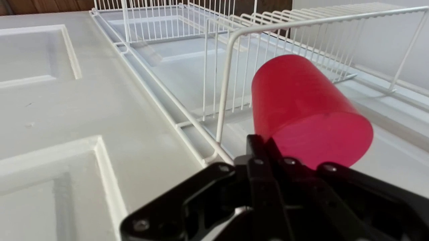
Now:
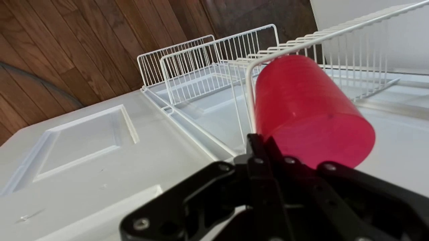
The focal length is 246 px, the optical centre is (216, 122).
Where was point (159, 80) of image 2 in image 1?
[113, 6]
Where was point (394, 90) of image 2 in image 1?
[349, 84]
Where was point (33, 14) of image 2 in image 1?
out of view
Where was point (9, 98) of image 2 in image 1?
out of view
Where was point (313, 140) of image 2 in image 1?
moved
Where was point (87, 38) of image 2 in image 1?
out of view
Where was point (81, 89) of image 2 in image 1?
out of view
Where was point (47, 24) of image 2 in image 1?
out of view
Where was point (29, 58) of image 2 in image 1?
out of view
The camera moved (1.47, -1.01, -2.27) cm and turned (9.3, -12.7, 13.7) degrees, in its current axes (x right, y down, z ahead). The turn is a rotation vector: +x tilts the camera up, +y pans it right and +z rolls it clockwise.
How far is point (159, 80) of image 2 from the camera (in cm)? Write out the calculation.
In image 1: (113, 6)
Lens distortion: small
Corrected for the turn = (113, 6) rotated by (-9.3, 12.7, -13.7) degrees = (159, 75)
Shift in y = 75 - 80 = -5 px, too small to triangulate
Estimated depth ~ 97.3 cm
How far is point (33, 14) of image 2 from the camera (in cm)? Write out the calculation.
In image 1: out of view, so can't triangulate
Estimated depth ~ 77.3 cm
